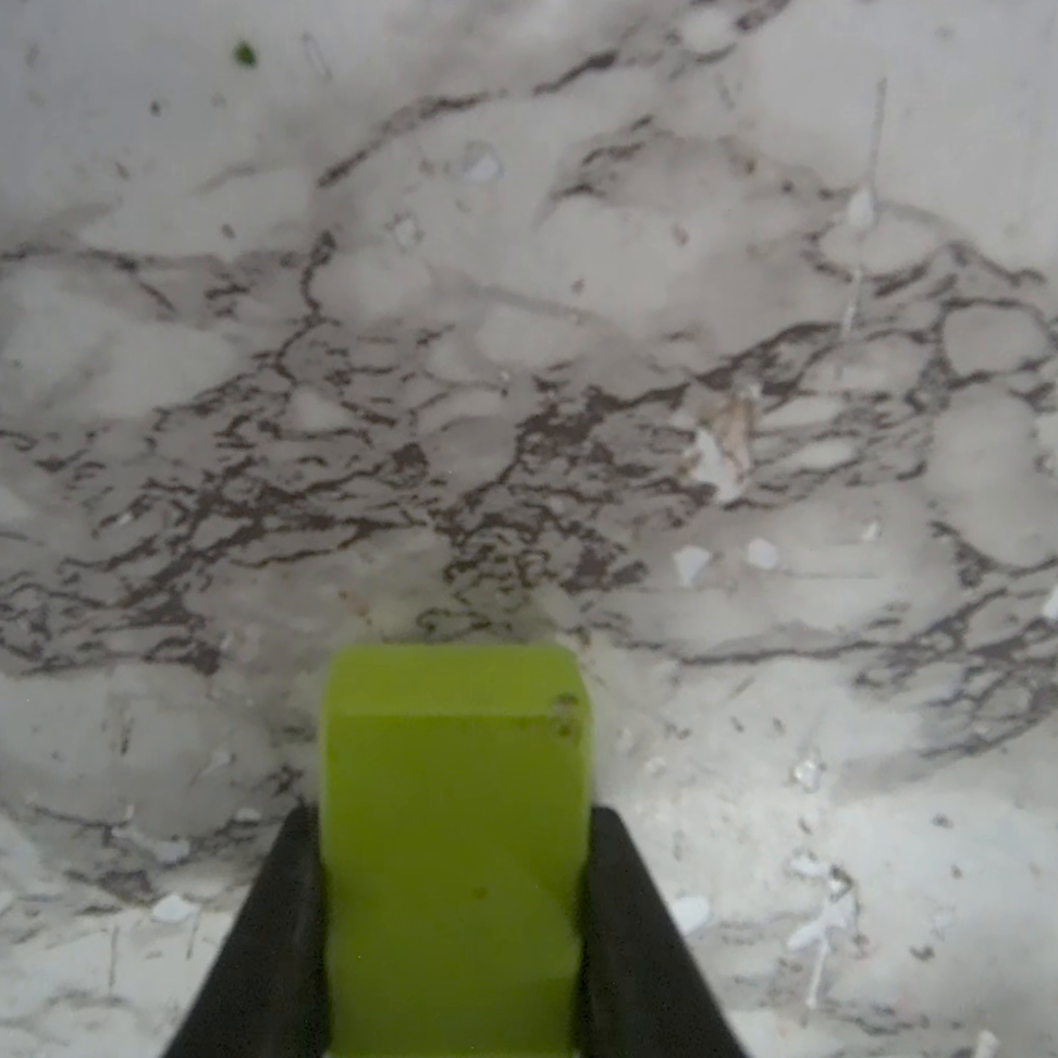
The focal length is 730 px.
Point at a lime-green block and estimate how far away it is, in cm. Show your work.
Location: (458, 750)
Edge pixels: (321, 851), (585, 856)
Apparent span = sqrt((585 - 321)**2 + (856 - 851)**2) = 264 px
Physical span ~ 2.9 cm
Distance = focal length * physical span / apparent span = 730 * 2.9 / 264 = 8.0 cm
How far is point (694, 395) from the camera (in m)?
0.091
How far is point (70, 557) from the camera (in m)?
0.093
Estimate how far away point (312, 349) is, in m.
0.089
